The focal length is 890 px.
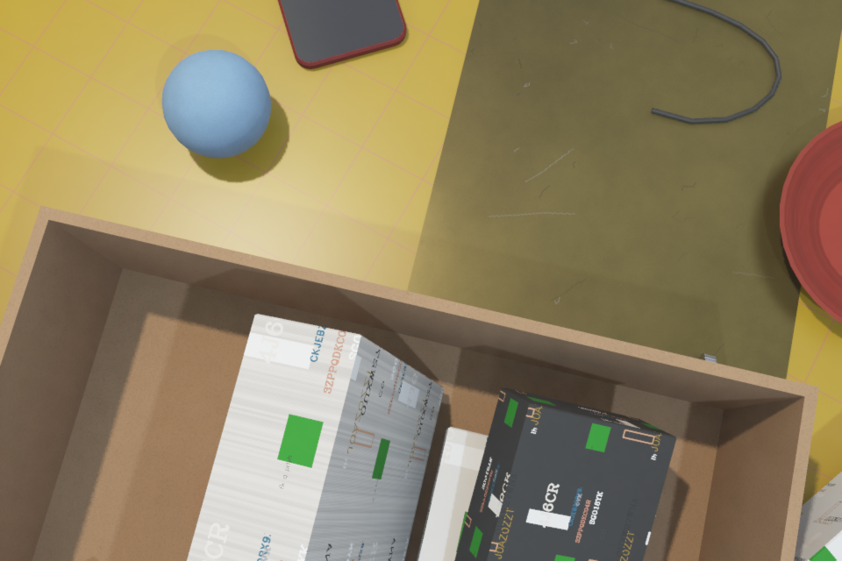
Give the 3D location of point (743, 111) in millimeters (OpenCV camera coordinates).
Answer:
(214, -112, 589)

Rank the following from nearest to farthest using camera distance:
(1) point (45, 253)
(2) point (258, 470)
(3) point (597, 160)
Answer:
(2) point (258, 470), (1) point (45, 253), (3) point (597, 160)

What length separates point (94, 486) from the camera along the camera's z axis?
539 millimetres

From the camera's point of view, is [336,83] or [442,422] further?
[336,83]

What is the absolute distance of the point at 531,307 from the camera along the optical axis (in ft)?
1.856

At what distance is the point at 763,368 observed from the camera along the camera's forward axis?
55.9 cm

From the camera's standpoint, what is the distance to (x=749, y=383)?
0.437m

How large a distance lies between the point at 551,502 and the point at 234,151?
0.283 metres

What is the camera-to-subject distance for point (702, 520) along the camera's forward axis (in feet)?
1.764

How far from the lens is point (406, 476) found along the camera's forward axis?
0.492 metres

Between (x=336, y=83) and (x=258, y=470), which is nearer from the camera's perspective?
(x=258, y=470)

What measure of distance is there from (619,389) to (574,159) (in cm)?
15.3

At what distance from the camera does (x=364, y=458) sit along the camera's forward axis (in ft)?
1.367

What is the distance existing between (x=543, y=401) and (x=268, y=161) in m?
0.248

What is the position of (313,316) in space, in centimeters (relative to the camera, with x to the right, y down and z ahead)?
(-6.8, 2.3, 56.1)

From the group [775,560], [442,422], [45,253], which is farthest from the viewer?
[442,422]

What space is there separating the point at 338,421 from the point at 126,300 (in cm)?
24.4

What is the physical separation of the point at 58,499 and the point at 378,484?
0.724 feet

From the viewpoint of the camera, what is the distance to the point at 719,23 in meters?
0.606

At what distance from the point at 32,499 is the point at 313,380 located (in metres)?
0.233

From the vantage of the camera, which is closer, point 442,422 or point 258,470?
point 258,470

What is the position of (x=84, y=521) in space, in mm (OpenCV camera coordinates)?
(-202, 145, 535)

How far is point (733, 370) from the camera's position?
0.438 m
